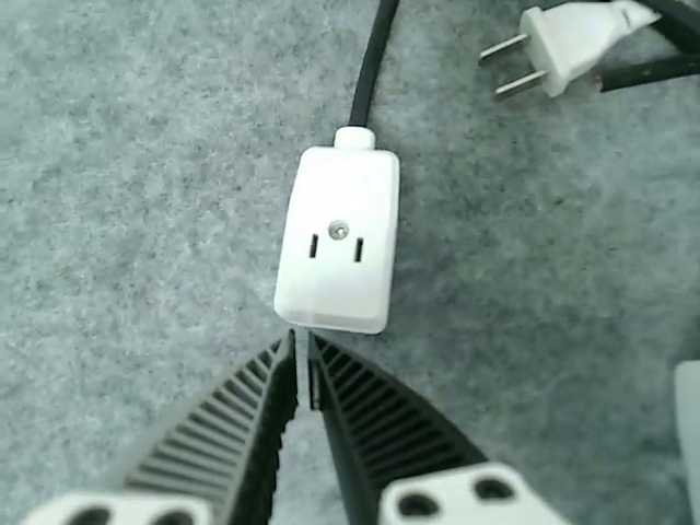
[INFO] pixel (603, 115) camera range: 14.4cm
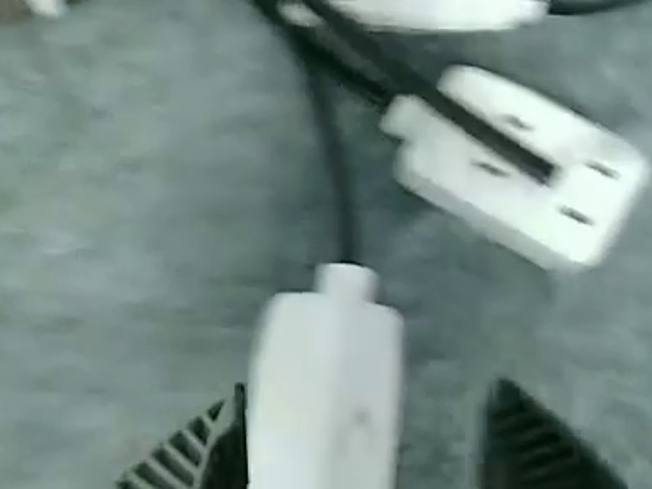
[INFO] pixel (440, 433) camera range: 18.0cm
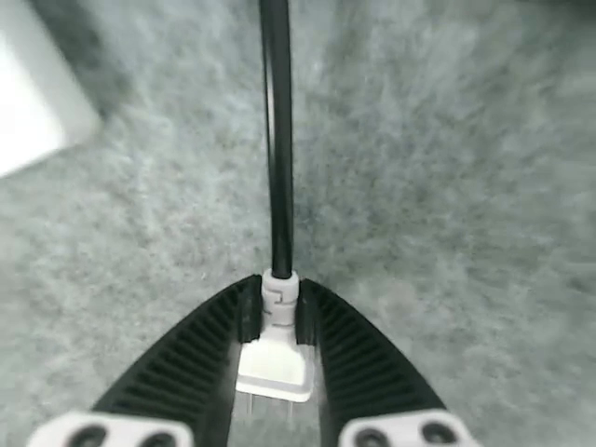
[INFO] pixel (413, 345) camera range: 14.2cm
